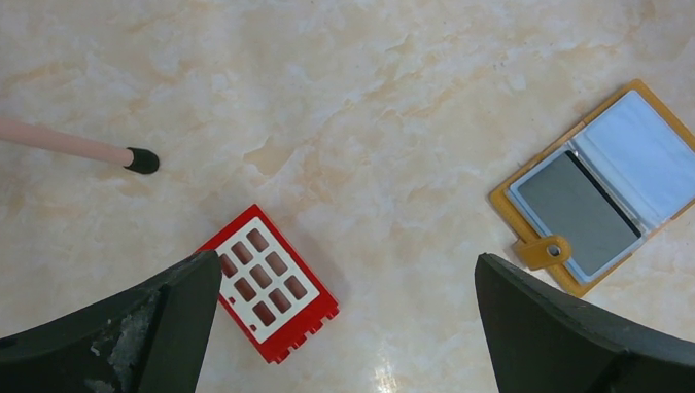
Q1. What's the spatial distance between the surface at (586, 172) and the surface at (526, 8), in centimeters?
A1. The surface at (526, 8) lies at a distance from the surface at (586, 172) of about 15.3 centimeters.

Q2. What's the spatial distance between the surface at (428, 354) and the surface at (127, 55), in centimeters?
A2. The surface at (127, 55) lies at a distance from the surface at (428, 354) of about 35.4 centimeters.

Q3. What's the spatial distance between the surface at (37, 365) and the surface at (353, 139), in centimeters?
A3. The surface at (353, 139) lies at a distance from the surface at (37, 365) of about 31.7 centimeters.

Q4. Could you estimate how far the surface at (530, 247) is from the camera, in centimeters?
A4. Relative to the camera, the surface at (530, 247) sits at a depth of 32.3 centimeters.

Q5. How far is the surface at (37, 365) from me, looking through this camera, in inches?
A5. In camera coordinates, the surface at (37, 365) has a depth of 2.5 inches.

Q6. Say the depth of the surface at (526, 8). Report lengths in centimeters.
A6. The estimated depth of the surface at (526, 8) from the camera is 38.9 centimeters.

